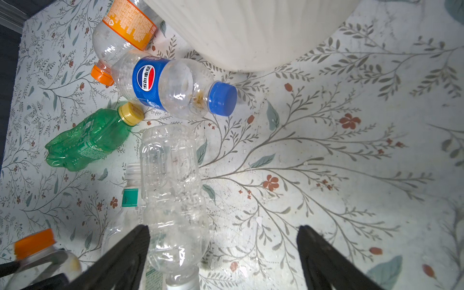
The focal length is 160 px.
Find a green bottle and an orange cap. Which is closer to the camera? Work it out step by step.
Green bottle: at (86, 143), depth ≈ 22.6 cm
Orange cap: at (39, 241), depth ≈ 19.0 cm
Compare the depths: 19.0 < 22.6
Closer to the camera: orange cap
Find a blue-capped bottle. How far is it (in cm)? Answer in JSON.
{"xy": [176, 86], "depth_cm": 16.2}
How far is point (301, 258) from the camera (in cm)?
9.3
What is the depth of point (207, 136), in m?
0.205
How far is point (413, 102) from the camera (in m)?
0.133
